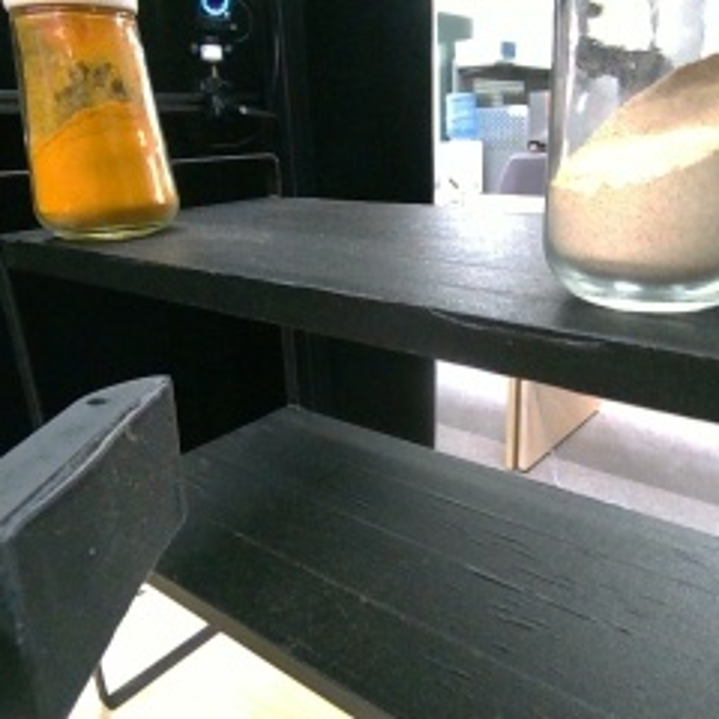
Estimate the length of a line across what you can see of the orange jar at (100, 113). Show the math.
Real size ~ 5.2 cm
Edges: (22, 125), (155, 106)
Size in the image = sqrt((155 - 22)**2 + (125 - 106)**2) = 134 px
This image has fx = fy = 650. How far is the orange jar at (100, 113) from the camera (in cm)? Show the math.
Depth = focal length * real size / size in the image = 650 * 5.2 / 134 = 25.2 cm
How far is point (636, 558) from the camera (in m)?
0.29
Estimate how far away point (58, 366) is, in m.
1.08
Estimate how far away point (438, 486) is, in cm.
35.6
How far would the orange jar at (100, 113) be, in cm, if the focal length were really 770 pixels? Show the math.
Depth = focal length * real size / size in the image = 770 * 5.2 / 134 = 29.9 cm
